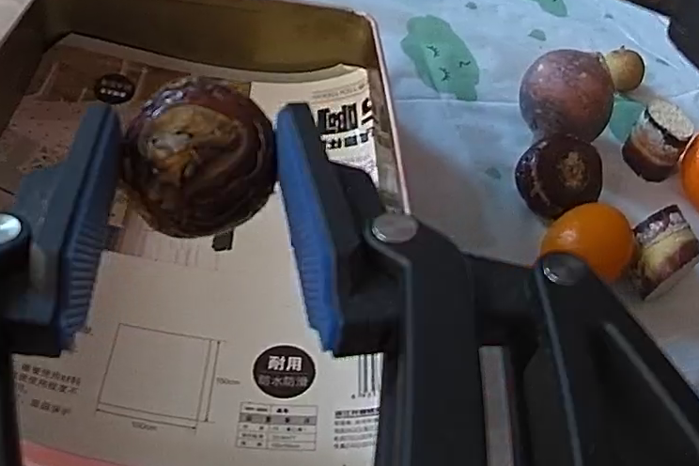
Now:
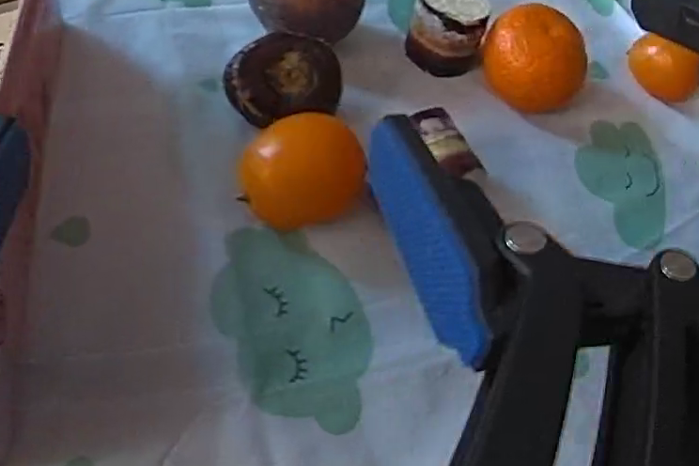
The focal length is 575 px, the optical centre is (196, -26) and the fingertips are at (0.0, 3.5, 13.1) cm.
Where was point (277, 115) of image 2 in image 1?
[565, 204]
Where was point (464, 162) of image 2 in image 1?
[692, 248]
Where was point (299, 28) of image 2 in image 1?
[573, 132]
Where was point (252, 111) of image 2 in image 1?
[543, 199]
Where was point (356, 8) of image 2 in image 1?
[606, 119]
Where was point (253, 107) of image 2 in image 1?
[544, 196]
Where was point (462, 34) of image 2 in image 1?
[675, 147]
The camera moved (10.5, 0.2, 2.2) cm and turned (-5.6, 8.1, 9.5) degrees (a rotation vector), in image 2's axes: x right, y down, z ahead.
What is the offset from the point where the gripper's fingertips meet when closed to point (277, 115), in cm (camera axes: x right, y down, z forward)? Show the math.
Same point in image 1: (565, 204)
Lens distortion: too large to triangulate
Depth: about 19.4 cm
Right of the camera: about 2.8 cm
Down from the camera: about 4.9 cm
Offset = (right, down, depth) - fingertips = (2.8, 4.9, 19.4) - (0.0, 3.5, 13.1) = (2.8, 1.4, 6.3) cm
Between the fingers? no
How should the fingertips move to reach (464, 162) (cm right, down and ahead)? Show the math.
Same point in image 1: (692, 248)
Lens distortion: too large to triangulate
Depth: about 15.5 cm
Right of the camera: about 8.1 cm
Down from the camera: about 5.7 cm
Offset = (right, down, depth) - fingertips = (8.1, 5.7, 15.5) - (0.0, 3.5, 13.1) = (8.1, 2.2, 2.4) cm
Between the fingers? no
